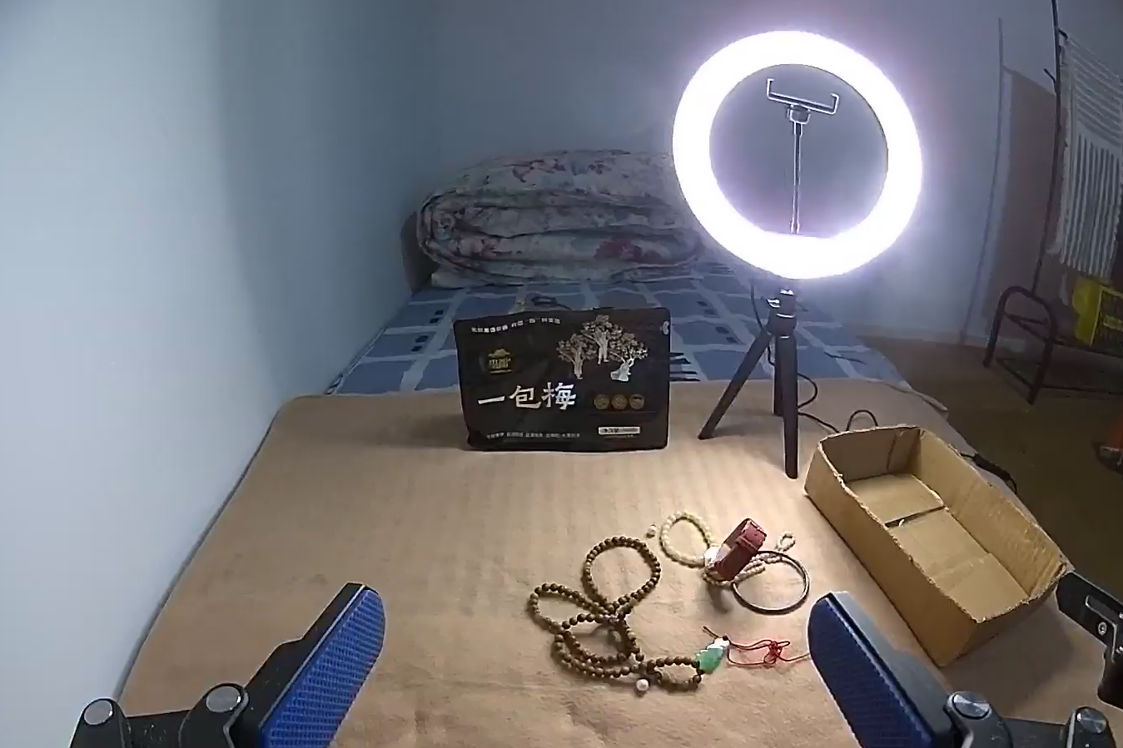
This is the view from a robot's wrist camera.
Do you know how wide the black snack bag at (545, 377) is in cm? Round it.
Around 16 cm.
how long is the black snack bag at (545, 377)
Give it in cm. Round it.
Around 23 cm.
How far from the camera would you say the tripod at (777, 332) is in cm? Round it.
Around 52 cm.
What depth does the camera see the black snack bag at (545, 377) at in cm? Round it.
Around 57 cm.
